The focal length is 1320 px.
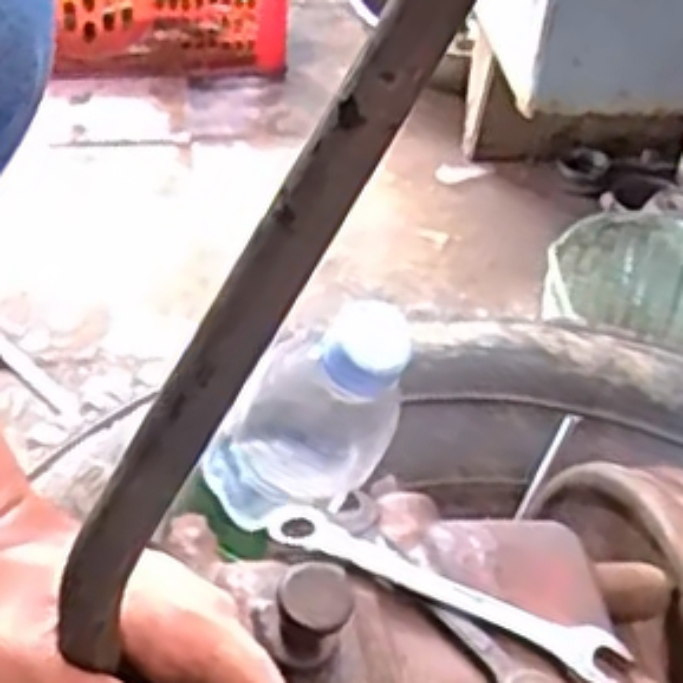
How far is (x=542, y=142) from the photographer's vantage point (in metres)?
1.27

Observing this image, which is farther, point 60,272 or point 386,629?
point 60,272

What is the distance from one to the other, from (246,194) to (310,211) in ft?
3.02

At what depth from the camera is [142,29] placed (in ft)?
4.13

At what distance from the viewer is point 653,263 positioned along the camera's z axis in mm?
1033

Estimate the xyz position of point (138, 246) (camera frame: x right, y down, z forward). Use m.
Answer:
(-0.174, -0.082, 1.135)

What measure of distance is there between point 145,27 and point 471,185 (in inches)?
13.76

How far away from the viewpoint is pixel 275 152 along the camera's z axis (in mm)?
1216

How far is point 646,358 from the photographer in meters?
0.80

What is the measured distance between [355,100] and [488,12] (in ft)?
2.70

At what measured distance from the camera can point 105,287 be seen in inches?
42.70

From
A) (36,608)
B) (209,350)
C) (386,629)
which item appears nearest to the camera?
(209,350)

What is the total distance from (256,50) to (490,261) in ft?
1.13

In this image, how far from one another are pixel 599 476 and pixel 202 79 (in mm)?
762

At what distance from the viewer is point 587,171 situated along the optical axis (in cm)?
123.0

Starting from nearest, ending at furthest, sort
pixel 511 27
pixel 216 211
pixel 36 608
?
pixel 36 608 → pixel 511 27 → pixel 216 211

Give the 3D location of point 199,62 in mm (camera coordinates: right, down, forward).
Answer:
(-141, -279, 1307)

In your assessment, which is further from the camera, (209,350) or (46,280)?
(46,280)

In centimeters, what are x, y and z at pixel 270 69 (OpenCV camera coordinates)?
(-7.1, -27.4, 131.8)

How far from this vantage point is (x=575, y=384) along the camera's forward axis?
803 mm

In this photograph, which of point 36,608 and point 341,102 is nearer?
point 341,102

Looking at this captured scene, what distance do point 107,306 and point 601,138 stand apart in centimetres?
50.9

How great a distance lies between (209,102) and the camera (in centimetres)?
126.5
